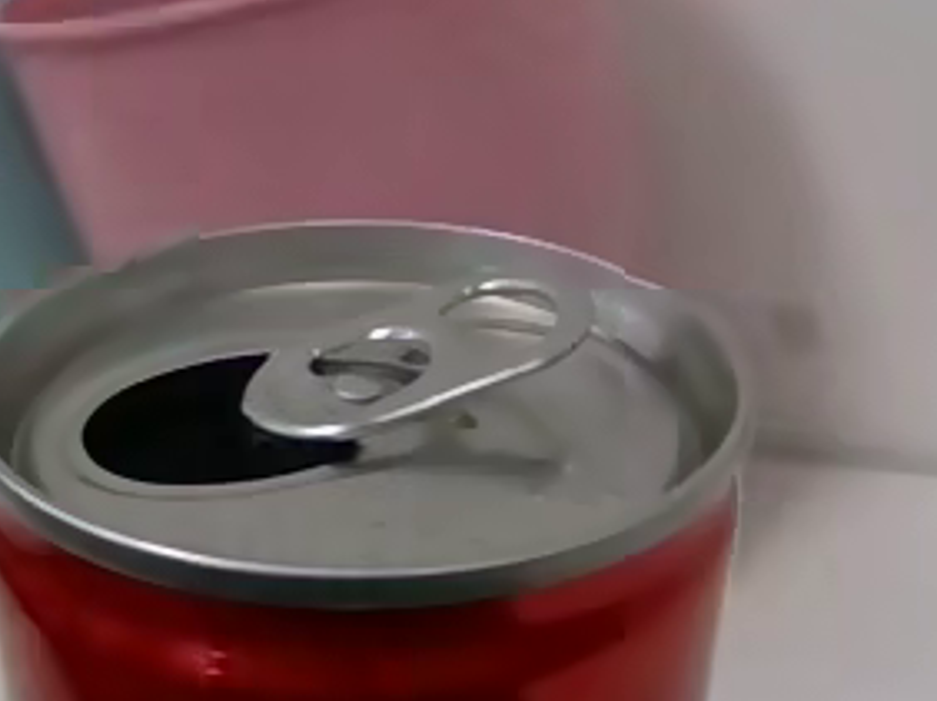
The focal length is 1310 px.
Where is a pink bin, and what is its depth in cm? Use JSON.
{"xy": [460, 28], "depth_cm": 28.2}
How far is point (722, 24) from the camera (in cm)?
38.5
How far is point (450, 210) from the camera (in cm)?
30.0
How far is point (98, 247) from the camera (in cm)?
33.1
